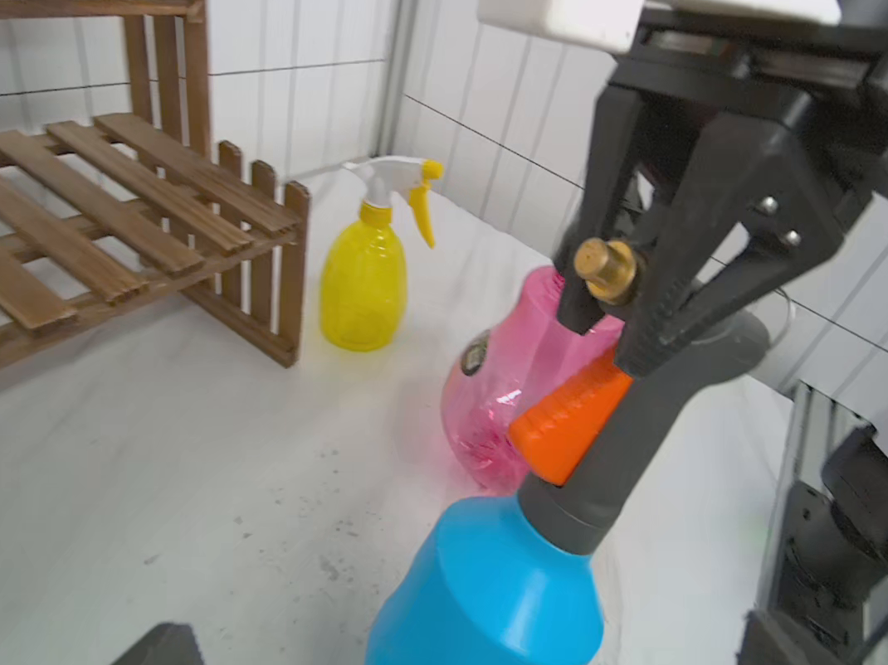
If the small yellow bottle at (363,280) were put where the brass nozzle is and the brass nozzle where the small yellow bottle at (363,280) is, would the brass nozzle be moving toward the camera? no
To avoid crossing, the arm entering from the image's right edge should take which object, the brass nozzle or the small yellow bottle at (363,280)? the brass nozzle
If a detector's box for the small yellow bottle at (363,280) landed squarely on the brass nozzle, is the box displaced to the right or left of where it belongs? right
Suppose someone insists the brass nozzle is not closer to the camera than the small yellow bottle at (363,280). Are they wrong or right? wrong
